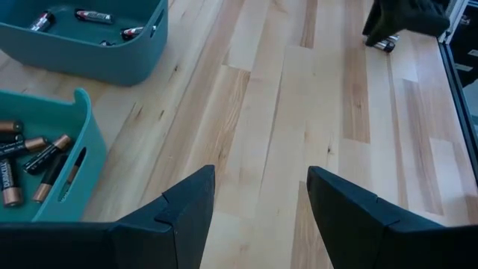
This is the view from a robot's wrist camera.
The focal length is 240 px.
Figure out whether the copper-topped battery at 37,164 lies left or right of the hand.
left
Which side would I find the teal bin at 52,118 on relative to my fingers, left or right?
left
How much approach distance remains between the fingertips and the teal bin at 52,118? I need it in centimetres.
14.9
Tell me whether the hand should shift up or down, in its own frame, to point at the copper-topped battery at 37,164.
down
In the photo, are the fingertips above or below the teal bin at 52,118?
below
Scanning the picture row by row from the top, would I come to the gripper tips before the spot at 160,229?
yes
